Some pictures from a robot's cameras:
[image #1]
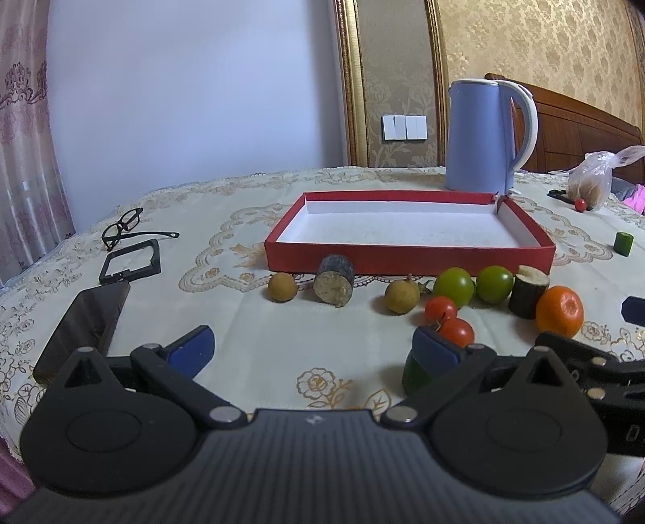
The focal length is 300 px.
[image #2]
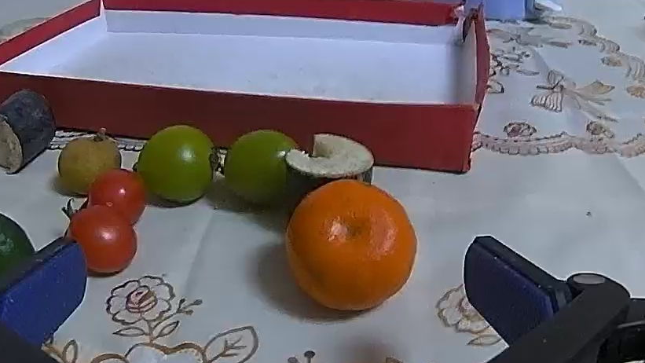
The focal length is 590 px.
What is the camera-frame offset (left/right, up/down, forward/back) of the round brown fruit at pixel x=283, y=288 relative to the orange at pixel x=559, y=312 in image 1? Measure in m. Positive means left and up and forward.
(0.207, 0.013, 0.099)
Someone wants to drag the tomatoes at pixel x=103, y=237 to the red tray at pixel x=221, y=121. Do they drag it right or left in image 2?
right
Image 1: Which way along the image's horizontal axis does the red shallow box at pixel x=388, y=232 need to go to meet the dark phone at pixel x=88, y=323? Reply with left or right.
left
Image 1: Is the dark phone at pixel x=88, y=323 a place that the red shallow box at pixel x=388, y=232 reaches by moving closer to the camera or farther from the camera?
closer
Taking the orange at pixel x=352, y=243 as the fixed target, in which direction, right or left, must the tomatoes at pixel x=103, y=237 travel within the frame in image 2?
right
